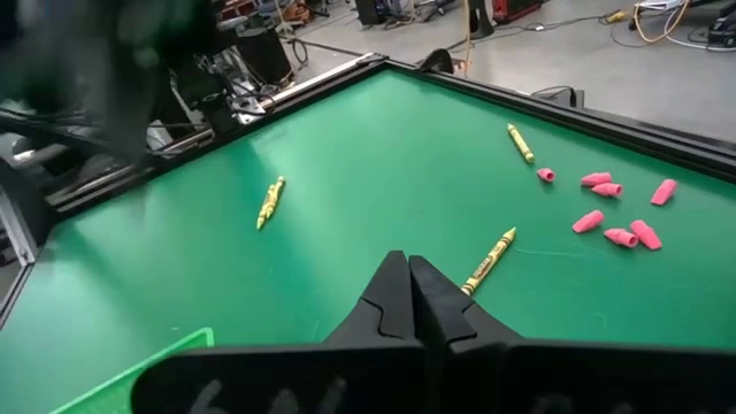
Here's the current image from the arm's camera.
As far as I can tell, the point at (x=299, y=29) is 505.6cm from the camera.
The point at (x=623, y=229) lies at roughly 31.2cm from the camera.
From where the picture was taken, the point at (x=405, y=17) is about 444.8cm away.
The point at (x=562, y=329) and the point at (x=534, y=237) are 9.8cm apart.
The estimated distance from the point at (x=623, y=229) to the point at (x=395, y=45) is 377.1cm.
Measured from the camera, the point at (x=395, y=45) is 370.3cm away.
The point at (x=596, y=283) has a depth from the camera of 28.8cm.
The point at (x=562, y=329) has a depth from the camera of 26.8cm.
